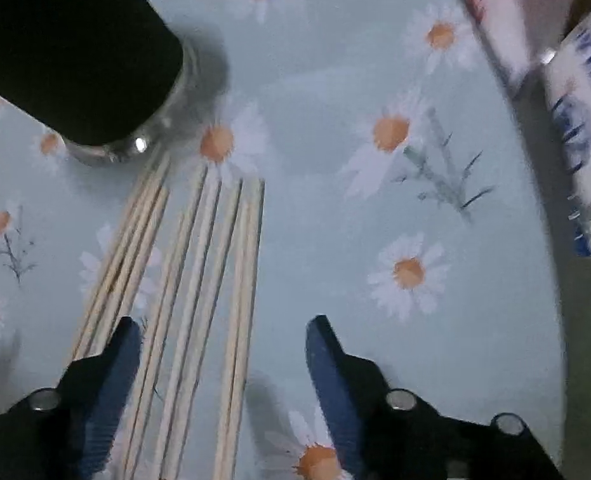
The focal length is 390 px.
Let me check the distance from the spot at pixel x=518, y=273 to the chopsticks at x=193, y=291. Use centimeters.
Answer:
20.5 centimeters.
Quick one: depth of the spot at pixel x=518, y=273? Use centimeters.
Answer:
20.8 centimeters.
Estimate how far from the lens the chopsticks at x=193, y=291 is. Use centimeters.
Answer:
24.6 centimeters.
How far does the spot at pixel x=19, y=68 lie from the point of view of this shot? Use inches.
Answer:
6.4 inches.
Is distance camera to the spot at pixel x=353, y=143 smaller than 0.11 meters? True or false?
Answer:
False.
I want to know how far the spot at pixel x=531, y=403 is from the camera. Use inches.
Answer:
7.5 inches.
